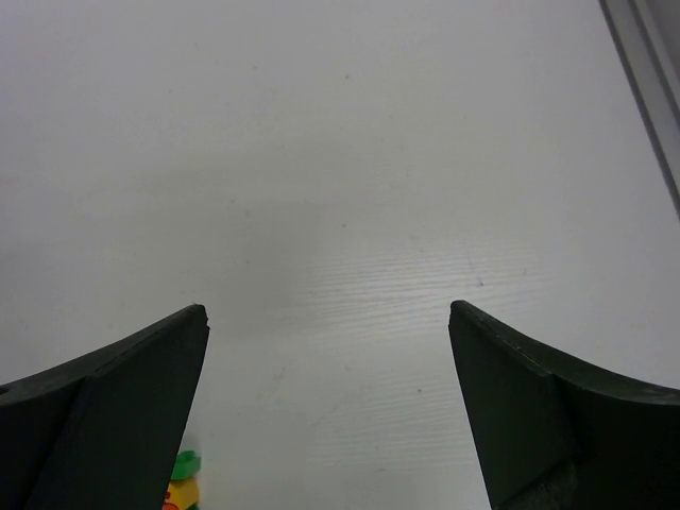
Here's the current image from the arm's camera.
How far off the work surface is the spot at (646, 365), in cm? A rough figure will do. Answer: 0 centimeters.
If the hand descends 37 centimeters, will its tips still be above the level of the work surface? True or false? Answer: False.
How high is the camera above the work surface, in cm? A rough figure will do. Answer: 34 centimeters.
